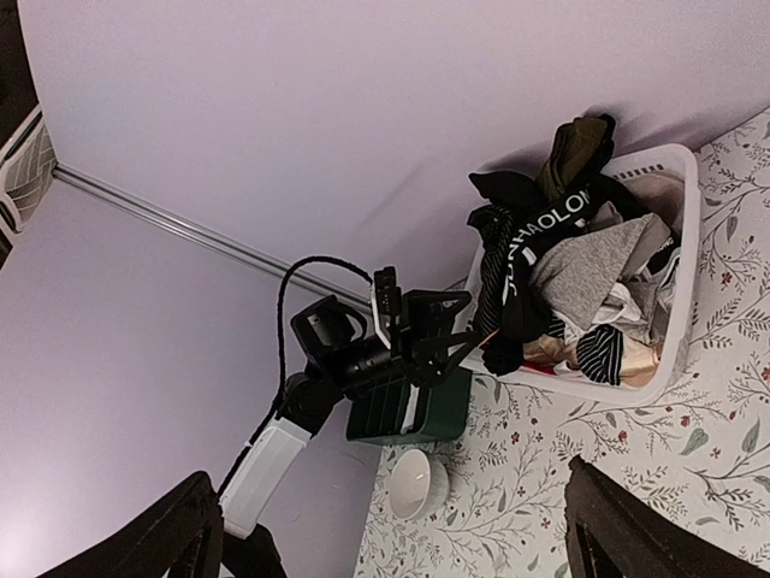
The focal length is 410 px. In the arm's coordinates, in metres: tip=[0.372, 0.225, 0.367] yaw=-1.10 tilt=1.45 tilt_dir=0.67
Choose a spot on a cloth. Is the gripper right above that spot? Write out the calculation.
Cloth: pixel (575, 276)
Going straight down, the gripper lands at: (757, 515)
Gap right in the picture ≈ -0.016 m
Gap up in the picture ≈ 0.262 m
Picture right, in the arm's axes = (cos(yaw), sin(yaw)) = (cos(-1.10), sin(-1.10)) = (0.454, -0.891)
Picture up, in the arm's axes = (-sin(yaw), cos(yaw)) = (0.891, 0.454)
Move = gap right × picture right + gap up × picture up = -0.016 × (0.454, -0.891) + 0.262 × (0.891, 0.454) = (0.226, 0.133) m
Goal = tip + move = (0.372, 0.225) + (0.226, 0.133) = (0.598, 0.358) m
Length of the move = √(0.226² + 0.133²) = 0.262 m
Lined up (within 0.02 m)? 0.262 ≥ 0.02, so no
